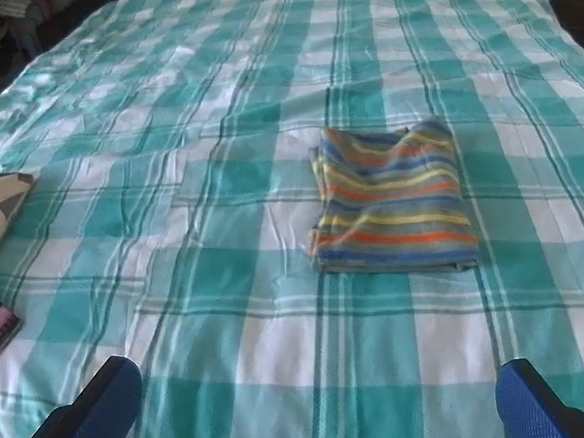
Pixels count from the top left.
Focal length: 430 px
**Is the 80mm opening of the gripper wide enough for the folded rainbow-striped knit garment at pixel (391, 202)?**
No.

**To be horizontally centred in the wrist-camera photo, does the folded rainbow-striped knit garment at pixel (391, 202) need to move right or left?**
Left.

